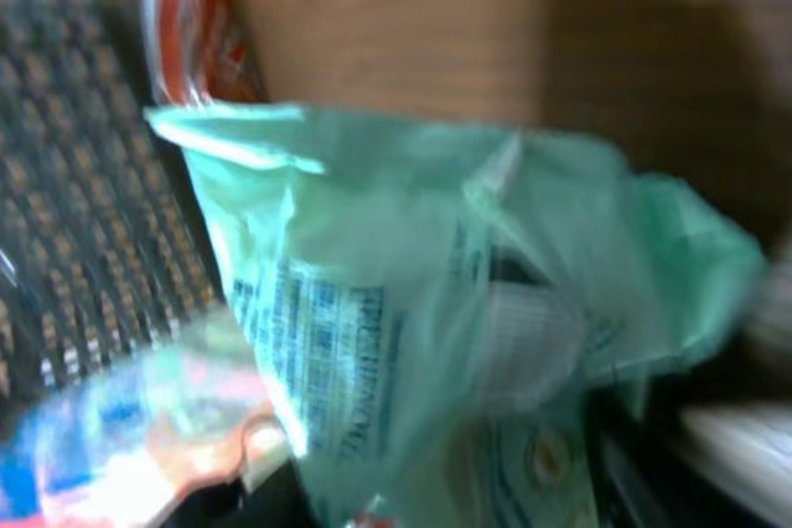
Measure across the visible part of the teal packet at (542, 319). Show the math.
Real size: about 7.1 cm
Edge pixels: (235, 313), (732, 324)
Size in the image = sqrt((732 - 235)^2 + (324 - 313)^2) = 497 px
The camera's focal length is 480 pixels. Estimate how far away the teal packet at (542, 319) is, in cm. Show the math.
Distance = focal length * real size / size in the image = 480 * 7.1 / 497 = 6.9 cm
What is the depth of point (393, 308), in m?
0.064
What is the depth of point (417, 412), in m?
0.064
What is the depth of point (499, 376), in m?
0.066
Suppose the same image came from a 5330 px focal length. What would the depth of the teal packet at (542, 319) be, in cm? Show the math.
Distance = focal length * real size / size in the image = 5330 * 7.1 / 497 = 76.1 cm
